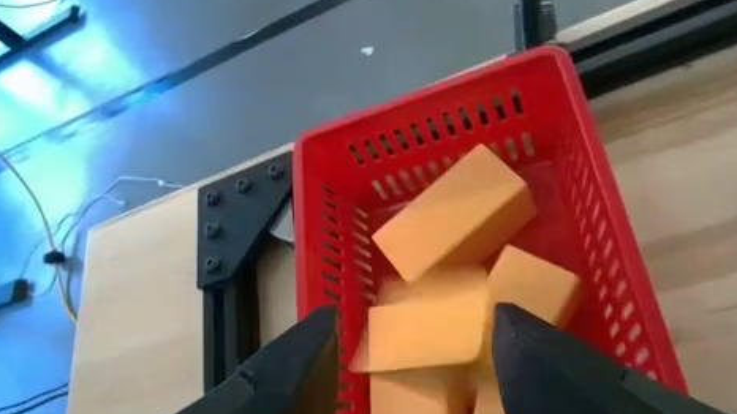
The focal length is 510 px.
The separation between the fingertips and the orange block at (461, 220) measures 9.9 cm.
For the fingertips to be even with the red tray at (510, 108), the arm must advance 10.9 cm.
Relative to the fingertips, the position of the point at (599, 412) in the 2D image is lower.
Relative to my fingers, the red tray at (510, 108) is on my right.
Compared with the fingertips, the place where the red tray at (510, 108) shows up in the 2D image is higher.
